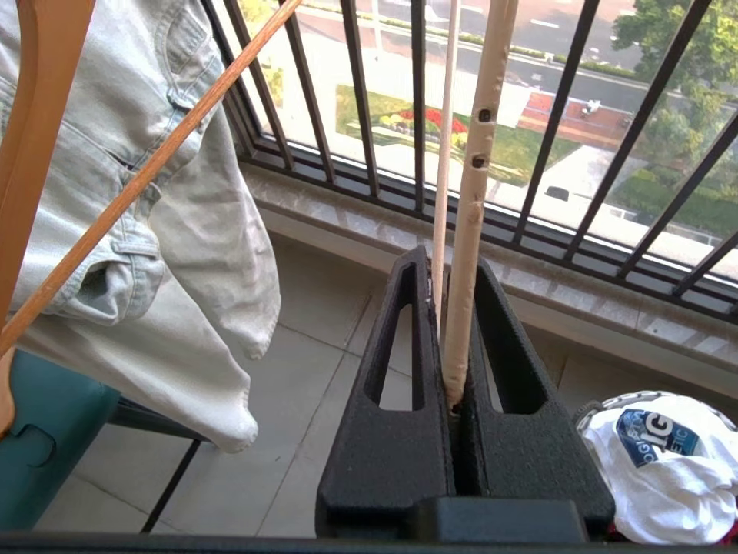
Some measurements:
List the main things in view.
black gripper, cream rods, pale denim garment, wooden hanger, railing, white cloth in a basket, green seat, tiled floor

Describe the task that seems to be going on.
The gripper seems to be handling laundry and hangers on a balcony.

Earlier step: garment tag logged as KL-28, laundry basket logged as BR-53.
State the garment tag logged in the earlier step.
KL-28

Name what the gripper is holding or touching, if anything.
a thin cream-coloured rod with holes

Is the pale denim garment seen at <94, 193> more remote from the camera than the spot at pixel <523, 156>? (Y/N)
N.

